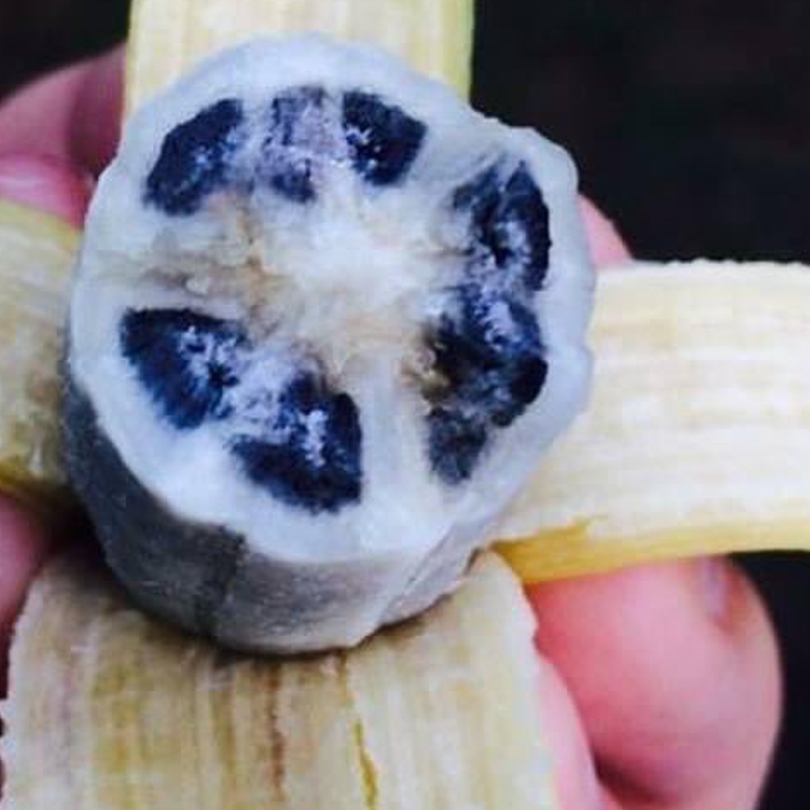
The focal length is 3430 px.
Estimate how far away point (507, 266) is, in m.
0.183
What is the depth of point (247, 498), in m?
0.180
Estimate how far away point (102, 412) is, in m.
0.182
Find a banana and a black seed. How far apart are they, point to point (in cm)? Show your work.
Banana: pixel (316, 342), depth ≈ 18.1 cm
Black seed: pixel (307, 448), depth ≈ 18.0 cm
Gap across the image ≈ 0.6 cm
Depth gap = 18.1 - 18.0 = 0.1 cm
Distance = √(gap across the image² + depth gap²) = √(0.6² + 0.1²) = 0.6 cm
